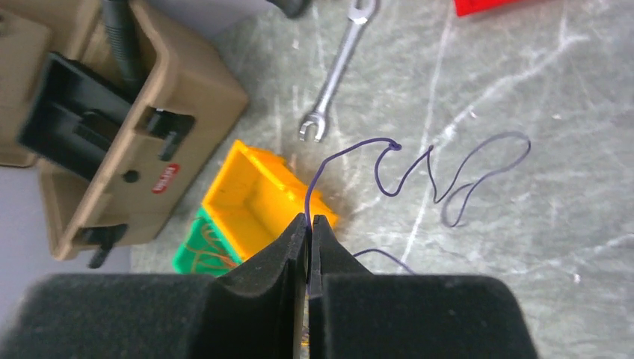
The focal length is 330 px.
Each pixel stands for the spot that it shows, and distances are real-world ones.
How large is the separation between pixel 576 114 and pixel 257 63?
47.1 centimetres

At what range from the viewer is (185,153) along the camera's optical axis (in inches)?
22.44

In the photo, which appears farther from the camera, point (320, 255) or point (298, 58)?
point (298, 58)

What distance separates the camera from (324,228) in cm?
11.8

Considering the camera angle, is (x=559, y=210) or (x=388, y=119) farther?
(x=388, y=119)

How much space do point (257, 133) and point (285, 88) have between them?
92 millimetres

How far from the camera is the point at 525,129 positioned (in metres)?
0.330

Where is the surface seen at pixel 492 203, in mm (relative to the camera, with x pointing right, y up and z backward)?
(179, -27, -341)

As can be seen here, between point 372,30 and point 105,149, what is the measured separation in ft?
1.716

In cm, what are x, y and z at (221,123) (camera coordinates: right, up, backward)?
(-17.6, 9.4, -56.4)

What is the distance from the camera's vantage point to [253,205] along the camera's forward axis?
0.541 meters

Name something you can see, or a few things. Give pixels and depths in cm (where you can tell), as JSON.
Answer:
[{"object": "thin purple wire", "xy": [451, 185]}, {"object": "wrench", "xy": [336, 75], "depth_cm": 47.1}]

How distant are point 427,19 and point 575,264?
31.5 centimetres

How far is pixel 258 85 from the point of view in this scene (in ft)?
1.867

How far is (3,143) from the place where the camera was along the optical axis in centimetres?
63.2

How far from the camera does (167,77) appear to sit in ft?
1.389

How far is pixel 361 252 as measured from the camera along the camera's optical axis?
0.422m

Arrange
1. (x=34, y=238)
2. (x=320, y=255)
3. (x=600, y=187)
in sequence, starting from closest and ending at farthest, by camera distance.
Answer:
1. (x=320, y=255)
2. (x=600, y=187)
3. (x=34, y=238)
